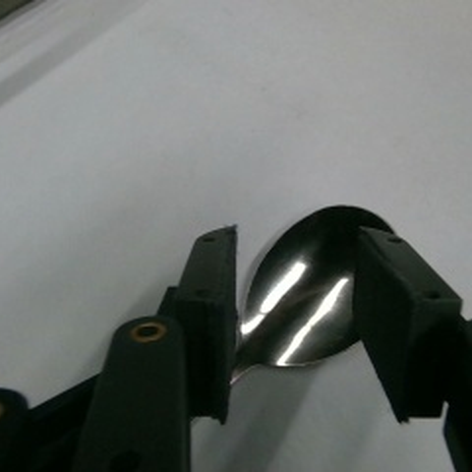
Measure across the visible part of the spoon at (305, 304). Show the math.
True size ~ 5.0 cm
Endpoints: (288, 366), (334, 207)
Apparent size = sqrt((334 - 288)**2 + (366 - 207)**2) = 166 px
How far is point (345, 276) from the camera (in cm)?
11.9
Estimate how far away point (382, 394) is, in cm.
12.1
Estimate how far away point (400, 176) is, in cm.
15.5
